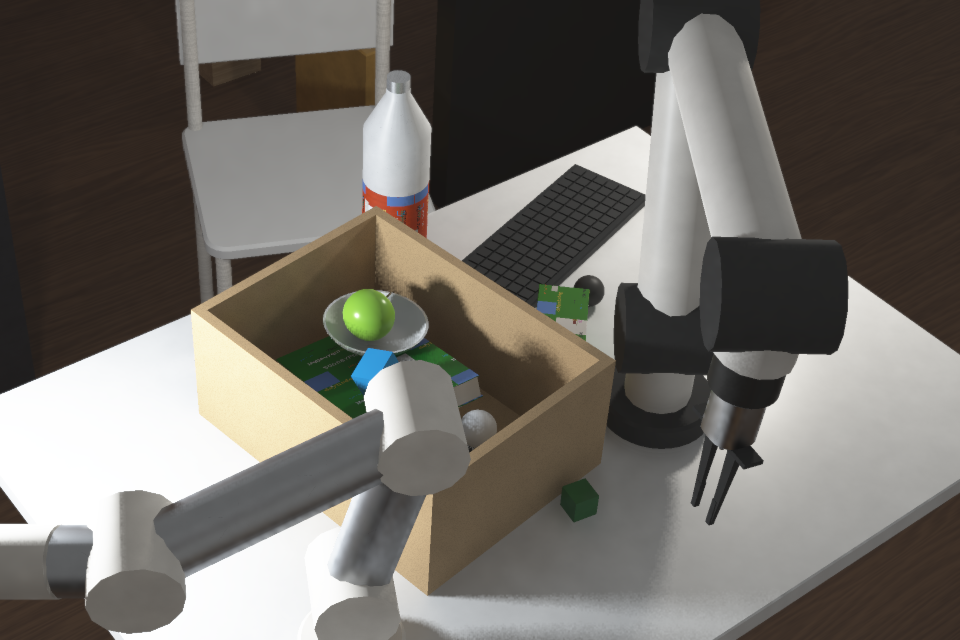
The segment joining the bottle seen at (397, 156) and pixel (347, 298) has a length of 0.20 m.
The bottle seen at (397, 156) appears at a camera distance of 2.10 m.
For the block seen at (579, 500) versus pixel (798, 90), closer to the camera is the block seen at (579, 500).
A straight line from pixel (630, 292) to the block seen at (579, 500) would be 0.26 m long.
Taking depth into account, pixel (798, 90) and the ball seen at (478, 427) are 2.73 m apart.
